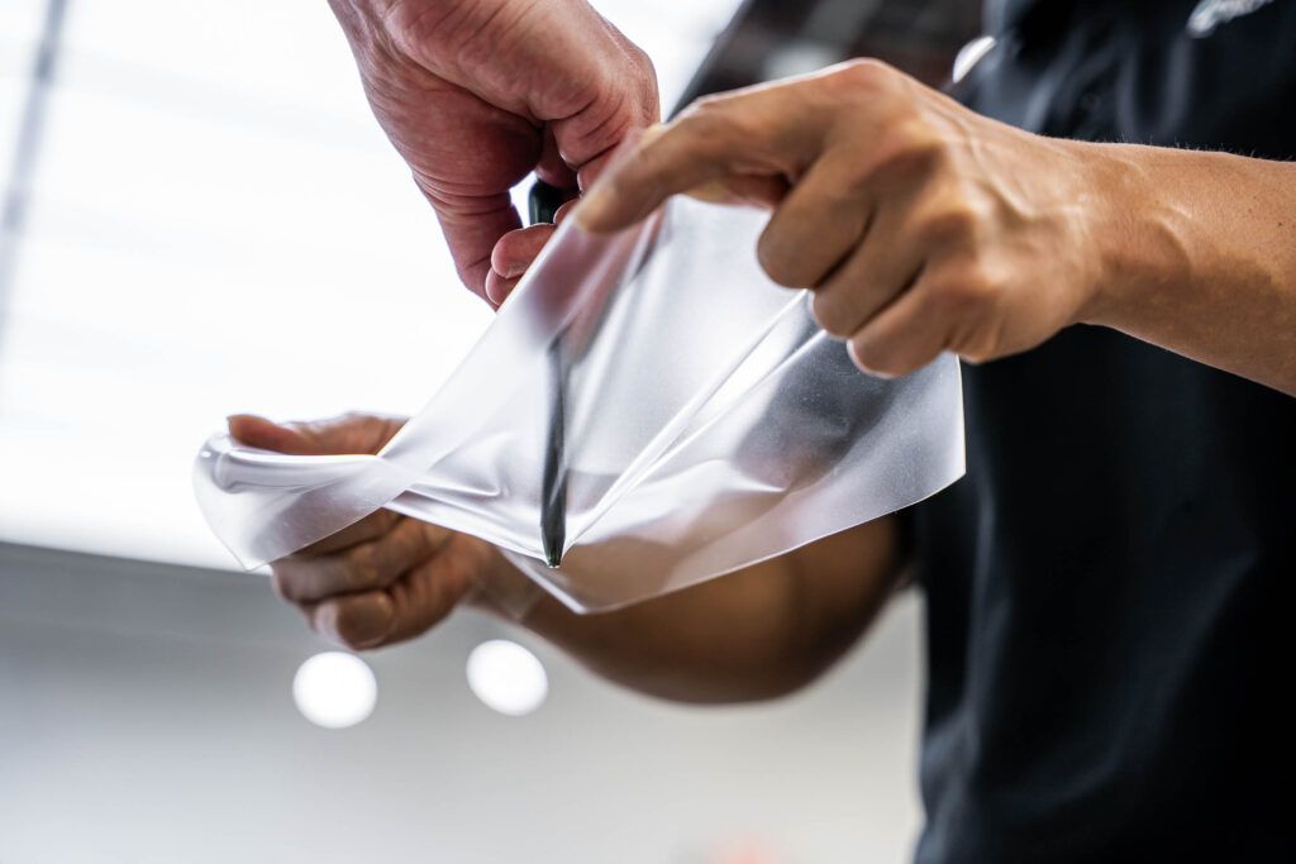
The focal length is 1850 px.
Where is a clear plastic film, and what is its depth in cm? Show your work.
Location: (625, 426)
Endpoints: (200, 488), (957, 375)
Apparent size = sqrt((957 - 200)**2 + (488 - 375)**2) = 765 px
Physical size ~ 26.0 cm
Depth = focal length * physical size / apparent size = 1850 * 26.0 / 765 = 62.9 cm
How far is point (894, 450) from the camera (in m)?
0.636
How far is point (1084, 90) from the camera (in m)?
0.888
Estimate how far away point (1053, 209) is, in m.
0.515
